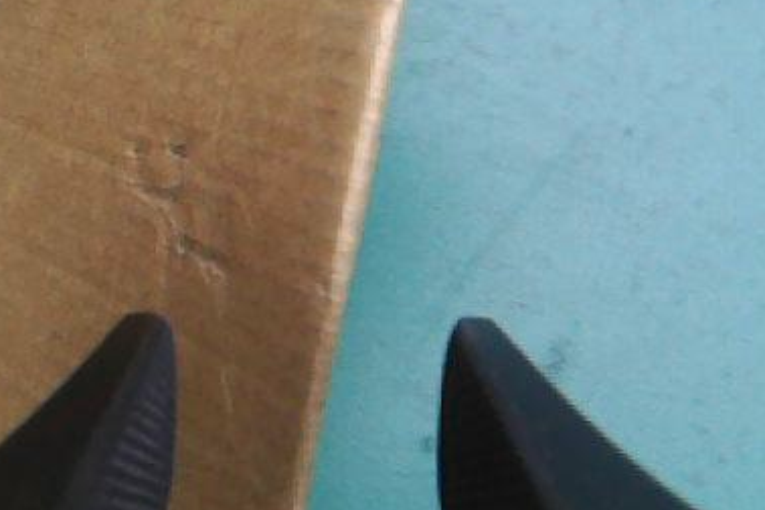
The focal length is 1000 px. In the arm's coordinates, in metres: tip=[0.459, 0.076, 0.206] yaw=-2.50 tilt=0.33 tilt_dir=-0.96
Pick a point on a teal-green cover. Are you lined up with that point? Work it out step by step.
Teal-green cover: pixel (662, 94)
Spot straight below the gripper: (306, 369)
Error right in the picture ≈ 0.086 m
Error up in the picture ≈ 0.038 m
Picture right, in the arm's axes = (cos(yaw), sin(yaw)) = (cos(-2.50), sin(-2.50)) = (-0.801, -0.598)
Picture up, in the arm's axes = (-sin(yaw), cos(yaw)) = (0.598, -0.801)
Move = error right · picture right + error up · picture up = 0.086 · (-0.801, -0.598) + 0.038 · (0.598, -0.801) = (-0.046, -0.082) m
New position = tip + move = (0.459, 0.076) + (-0.046, -0.082) = (0.413, -0.006) m
Length of the move = √((-0.046)² + (-0.082)²) = 0.094 m
Lined up (within 0.02 m)? 0.094 ≥ 0.02, so no
